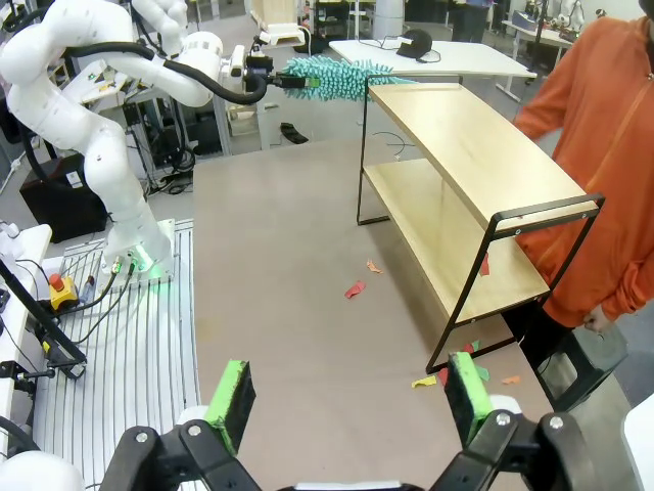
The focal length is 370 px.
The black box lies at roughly 201 centimeters from the camera.
